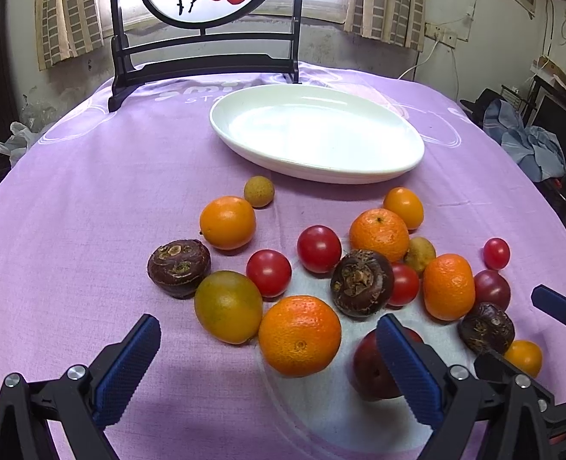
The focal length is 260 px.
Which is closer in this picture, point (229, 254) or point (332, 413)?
point (332, 413)

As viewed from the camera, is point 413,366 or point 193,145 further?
point 193,145

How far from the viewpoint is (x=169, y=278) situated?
5.68 inches

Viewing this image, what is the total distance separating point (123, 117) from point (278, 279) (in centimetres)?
36.7

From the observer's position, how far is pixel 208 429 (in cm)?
10.4

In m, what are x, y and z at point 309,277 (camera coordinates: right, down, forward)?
(0.018, 0.032, 0.177)

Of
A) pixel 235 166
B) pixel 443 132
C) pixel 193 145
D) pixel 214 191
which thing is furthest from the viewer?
pixel 443 132

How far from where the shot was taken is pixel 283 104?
35.7cm

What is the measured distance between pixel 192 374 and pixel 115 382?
7.1 cm

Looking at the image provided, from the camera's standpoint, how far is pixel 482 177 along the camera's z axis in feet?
1.00

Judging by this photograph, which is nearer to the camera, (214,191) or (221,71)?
(214,191)

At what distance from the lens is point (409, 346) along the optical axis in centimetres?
8.1

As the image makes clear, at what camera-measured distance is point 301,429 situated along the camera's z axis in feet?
0.36

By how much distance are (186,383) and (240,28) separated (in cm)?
114.8

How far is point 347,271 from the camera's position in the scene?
0.16 metres

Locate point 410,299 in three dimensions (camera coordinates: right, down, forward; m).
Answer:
(0.084, 0.044, 0.155)

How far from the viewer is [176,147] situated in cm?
27.6

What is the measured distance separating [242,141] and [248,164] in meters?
0.04

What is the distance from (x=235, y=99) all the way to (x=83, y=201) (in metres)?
0.23

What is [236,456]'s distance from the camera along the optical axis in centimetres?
9.5

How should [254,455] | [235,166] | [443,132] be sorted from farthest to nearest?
[443,132] > [235,166] > [254,455]

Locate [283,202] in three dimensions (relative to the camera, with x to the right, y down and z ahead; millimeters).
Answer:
(1, -24, 225)

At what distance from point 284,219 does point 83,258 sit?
16.9 cm
